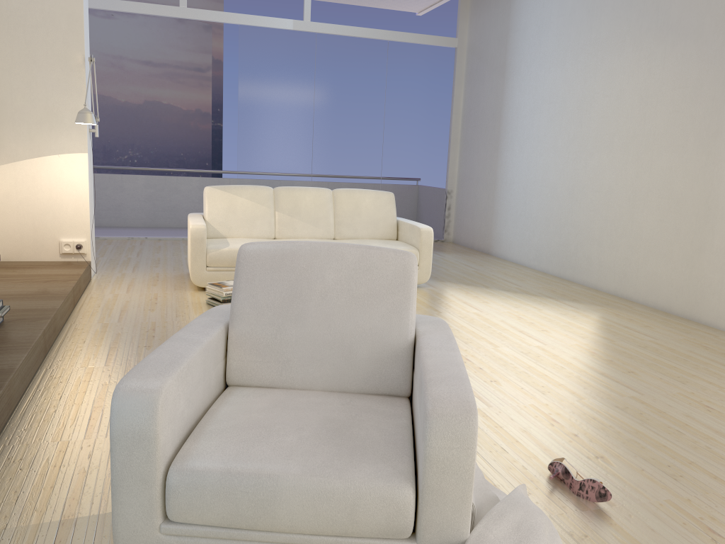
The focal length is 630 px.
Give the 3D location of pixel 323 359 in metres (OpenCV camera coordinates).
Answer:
(-0.13, 0.29, 2.07)

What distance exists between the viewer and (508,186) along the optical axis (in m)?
7.72

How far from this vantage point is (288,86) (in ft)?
27.0

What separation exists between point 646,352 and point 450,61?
589cm

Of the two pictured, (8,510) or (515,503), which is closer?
(515,503)

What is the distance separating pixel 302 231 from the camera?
5.94 meters

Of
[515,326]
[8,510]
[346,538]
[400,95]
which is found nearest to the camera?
[346,538]

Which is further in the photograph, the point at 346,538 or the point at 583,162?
the point at 583,162

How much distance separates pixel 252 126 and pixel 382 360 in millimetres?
6659

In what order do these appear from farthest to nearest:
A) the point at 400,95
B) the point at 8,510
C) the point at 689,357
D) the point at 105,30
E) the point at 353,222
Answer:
the point at 105,30 → the point at 400,95 → the point at 353,222 → the point at 689,357 → the point at 8,510

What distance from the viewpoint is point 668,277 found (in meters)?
5.27

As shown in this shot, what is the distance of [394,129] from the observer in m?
8.75

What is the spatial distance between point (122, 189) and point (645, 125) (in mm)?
6773

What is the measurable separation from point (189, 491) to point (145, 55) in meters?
13.1

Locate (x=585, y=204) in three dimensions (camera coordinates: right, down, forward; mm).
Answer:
(2242, -679, 6302)

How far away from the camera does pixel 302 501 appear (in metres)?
1.55

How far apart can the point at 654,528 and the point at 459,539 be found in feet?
2.95

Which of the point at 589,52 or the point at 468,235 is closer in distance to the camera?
the point at 589,52

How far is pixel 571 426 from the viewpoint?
9.35 ft

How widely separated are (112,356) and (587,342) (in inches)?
119

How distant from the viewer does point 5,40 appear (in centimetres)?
498

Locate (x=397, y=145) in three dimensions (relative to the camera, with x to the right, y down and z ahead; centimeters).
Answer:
(49, -177, 880)

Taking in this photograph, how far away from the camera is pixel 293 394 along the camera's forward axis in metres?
2.03
